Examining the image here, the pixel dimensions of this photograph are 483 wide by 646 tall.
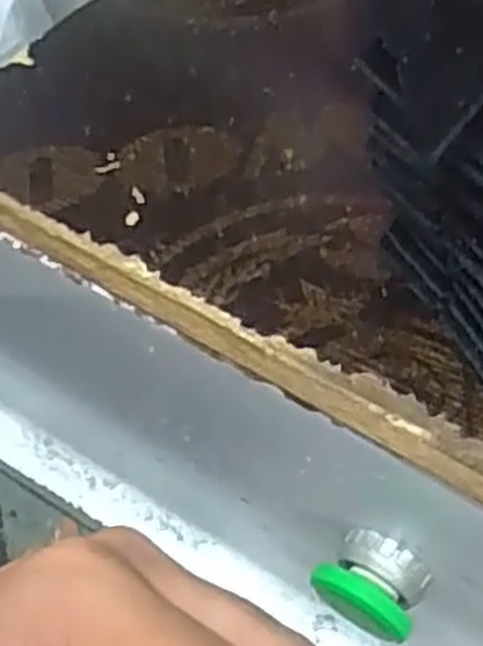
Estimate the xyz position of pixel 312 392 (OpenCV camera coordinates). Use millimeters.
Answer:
(19, 18, 225)

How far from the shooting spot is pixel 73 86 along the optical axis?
30.4 cm

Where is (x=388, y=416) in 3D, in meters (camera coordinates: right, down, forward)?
(0.036, 0.023, 0.211)

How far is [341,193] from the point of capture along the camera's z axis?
0.26 m

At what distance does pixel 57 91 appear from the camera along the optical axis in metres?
0.30

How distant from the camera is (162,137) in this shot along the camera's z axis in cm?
27.8

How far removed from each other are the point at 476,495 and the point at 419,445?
0.062 feet

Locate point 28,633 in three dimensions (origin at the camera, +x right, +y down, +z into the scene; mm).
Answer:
(-42, 61, 167)

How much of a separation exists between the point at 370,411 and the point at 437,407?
0.056 feet

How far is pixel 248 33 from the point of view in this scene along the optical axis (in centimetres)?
30.9

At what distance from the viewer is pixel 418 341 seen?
22.0cm

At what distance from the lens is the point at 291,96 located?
11.22 inches

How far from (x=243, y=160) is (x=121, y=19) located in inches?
3.30

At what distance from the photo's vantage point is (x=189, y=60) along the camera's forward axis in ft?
0.98

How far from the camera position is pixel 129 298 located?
258mm
